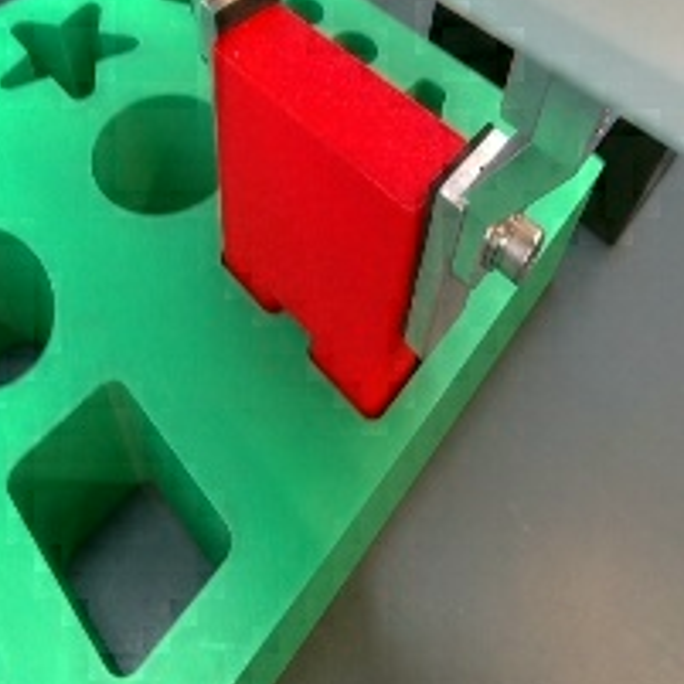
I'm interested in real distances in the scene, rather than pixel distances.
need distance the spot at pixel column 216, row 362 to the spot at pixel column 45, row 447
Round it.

They're about 5 centimetres apart.

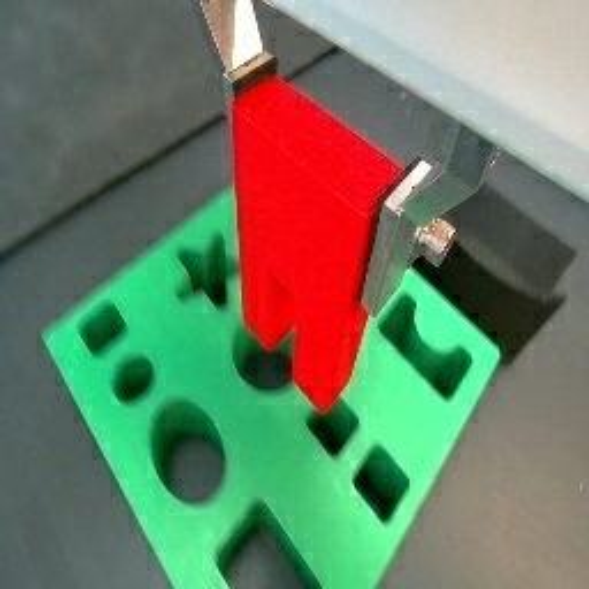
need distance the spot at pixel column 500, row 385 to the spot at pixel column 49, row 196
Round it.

They're about 44 centimetres apart.

